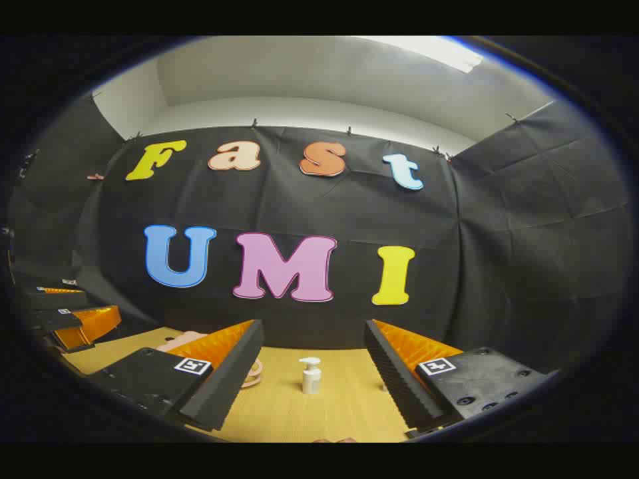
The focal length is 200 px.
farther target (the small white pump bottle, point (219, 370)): The small white pump bottle.
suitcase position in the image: Not in the image.
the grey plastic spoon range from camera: Not visible.
